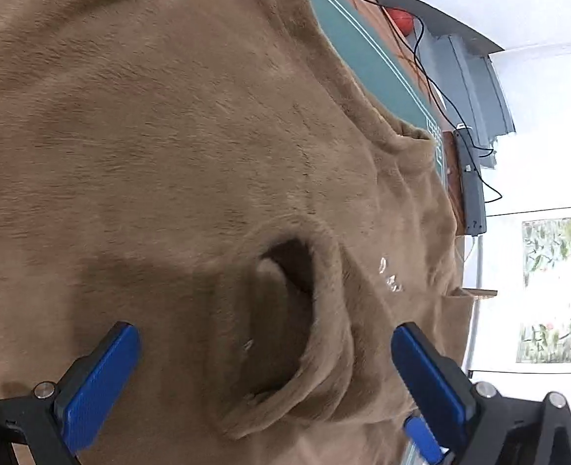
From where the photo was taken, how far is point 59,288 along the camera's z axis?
0.087 meters

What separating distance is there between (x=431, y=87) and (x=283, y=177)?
53.8cm

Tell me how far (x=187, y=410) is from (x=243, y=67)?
180 millimetres

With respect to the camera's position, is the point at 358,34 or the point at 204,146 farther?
the point at 358,34

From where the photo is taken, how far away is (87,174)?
0.096 m

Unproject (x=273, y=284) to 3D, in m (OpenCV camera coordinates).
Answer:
(-0.006, 0.024, 0.142)

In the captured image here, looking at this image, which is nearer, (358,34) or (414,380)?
(414,380)

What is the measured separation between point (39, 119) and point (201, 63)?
8.5cm

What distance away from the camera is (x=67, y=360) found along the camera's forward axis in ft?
0.280

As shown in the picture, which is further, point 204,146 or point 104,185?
point 204,146

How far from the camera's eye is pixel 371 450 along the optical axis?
0.778 feet

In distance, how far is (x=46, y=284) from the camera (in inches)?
3.30

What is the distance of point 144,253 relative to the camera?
0.112 m

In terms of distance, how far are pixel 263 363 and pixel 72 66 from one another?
0.159m

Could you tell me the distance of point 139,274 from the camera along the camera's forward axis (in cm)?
11.0

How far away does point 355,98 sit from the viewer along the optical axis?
0.708 ft

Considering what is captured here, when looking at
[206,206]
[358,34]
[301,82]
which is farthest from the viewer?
[358,34]

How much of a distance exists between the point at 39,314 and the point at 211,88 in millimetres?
129

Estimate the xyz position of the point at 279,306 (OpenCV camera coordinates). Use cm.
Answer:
(-0.2, 3.5, 14.1)

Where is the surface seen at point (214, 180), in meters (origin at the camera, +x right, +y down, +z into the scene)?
(-0.033, -0.024, 0.137)

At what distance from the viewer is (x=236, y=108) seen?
0.484 feet

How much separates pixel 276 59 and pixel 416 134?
178 mm

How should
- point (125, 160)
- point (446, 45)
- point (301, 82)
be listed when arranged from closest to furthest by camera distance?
point (125, 160), point (301, 82), point (446, 45)
